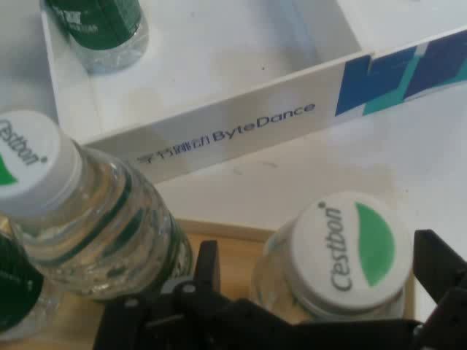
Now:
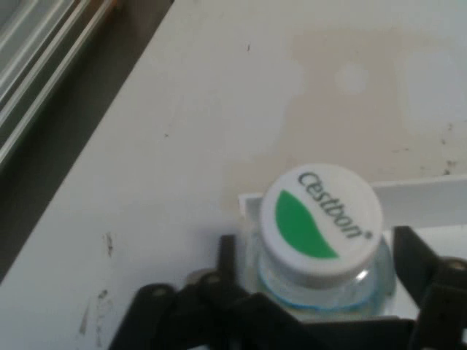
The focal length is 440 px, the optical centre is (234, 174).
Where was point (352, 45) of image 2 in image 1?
out of view
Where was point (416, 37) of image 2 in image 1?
out of view
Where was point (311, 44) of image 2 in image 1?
out of view
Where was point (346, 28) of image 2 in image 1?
out of view
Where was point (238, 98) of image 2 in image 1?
out of view
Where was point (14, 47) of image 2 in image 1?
out of view
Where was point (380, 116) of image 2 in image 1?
out of view
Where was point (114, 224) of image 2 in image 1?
out of view
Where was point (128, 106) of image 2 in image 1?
out of view
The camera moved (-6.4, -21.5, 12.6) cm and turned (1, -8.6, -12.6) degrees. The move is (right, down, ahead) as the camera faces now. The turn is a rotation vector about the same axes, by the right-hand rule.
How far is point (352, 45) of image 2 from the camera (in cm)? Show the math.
Match in image 1: out of view, so can't triangulate
Depth by eye ≈ 37.7 cm
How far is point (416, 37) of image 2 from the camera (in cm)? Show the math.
Match in image 1: out of view, so can't triangulate
Depth by eye ≈ 37.2 cm
